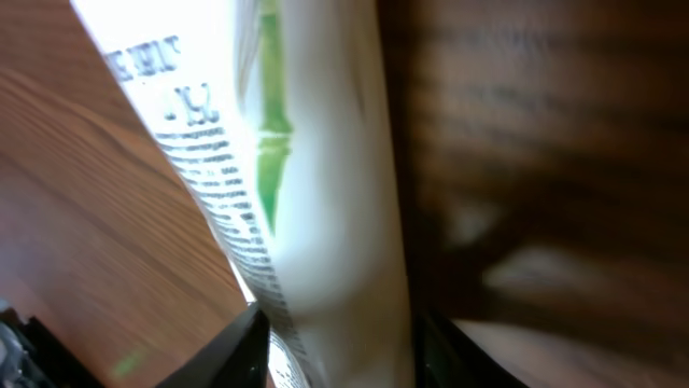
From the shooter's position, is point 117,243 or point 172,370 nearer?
point 117,243

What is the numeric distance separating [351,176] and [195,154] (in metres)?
0.029

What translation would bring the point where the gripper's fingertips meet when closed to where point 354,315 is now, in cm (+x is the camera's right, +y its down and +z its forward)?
(0.3, -0.8, -1.7)

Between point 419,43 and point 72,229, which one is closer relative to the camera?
point 419,43

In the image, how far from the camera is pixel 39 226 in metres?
0.275

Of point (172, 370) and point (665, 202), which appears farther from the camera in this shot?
point (172, 370)

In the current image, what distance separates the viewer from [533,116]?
67 mm

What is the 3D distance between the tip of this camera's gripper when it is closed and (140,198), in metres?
0.123

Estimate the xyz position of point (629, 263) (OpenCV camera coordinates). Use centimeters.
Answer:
(5.8, 1.4, 6.9)

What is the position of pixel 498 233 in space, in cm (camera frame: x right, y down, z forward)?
(3.6, 0.9, 8.1)

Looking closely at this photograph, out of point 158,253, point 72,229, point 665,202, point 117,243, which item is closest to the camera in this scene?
point 665,202

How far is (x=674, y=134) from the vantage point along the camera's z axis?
2.28 inches

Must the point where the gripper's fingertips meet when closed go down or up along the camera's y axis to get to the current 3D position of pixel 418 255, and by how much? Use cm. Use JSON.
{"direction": "up", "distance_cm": 1.8}

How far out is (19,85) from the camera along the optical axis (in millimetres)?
185

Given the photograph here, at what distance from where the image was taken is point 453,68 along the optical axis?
2.80 inches

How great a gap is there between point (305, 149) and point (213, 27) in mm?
23

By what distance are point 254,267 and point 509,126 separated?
6.0 cm

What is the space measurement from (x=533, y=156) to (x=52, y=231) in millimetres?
323

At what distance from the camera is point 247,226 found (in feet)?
0.223

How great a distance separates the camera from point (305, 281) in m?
0.072

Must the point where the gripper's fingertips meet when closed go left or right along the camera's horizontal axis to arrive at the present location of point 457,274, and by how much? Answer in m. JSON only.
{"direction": "right", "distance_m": 0.030}

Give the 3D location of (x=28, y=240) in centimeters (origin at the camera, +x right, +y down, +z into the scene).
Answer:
(-28.1, 4.3, 31.1)

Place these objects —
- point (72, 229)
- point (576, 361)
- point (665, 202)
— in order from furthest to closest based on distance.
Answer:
1. point (72, 229)
2. point (576, 361)
3. point (665, 202)

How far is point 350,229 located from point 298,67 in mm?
32

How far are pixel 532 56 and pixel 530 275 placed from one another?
4.8 cm

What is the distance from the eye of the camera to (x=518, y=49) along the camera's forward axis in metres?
0.064

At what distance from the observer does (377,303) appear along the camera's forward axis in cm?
7.9
